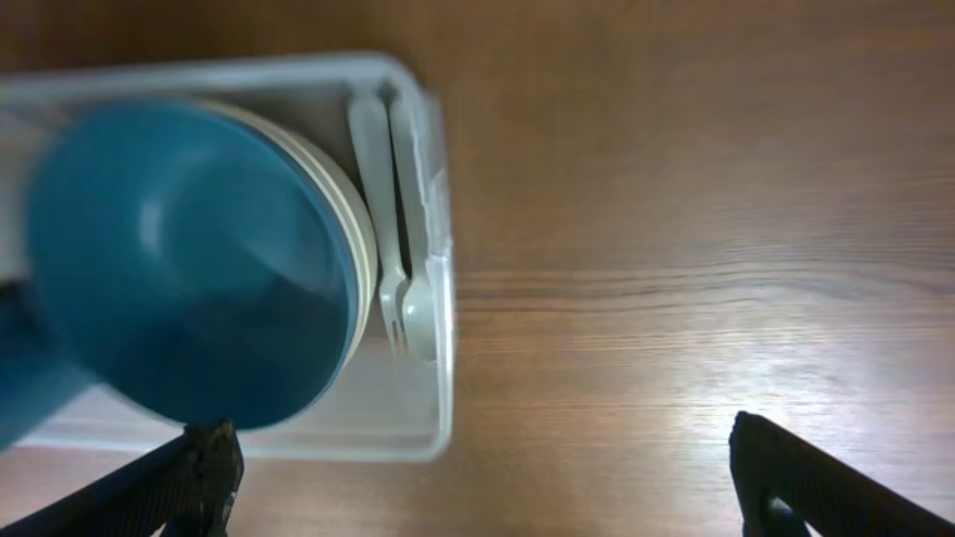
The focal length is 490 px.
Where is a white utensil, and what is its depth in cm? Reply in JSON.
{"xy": [366, 106], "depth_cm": 27.7}
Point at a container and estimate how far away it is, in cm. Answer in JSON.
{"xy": [379, 418], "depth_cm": 35.8}
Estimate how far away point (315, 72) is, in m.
0.279
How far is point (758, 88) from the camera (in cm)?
25.5
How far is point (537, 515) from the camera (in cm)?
37.0
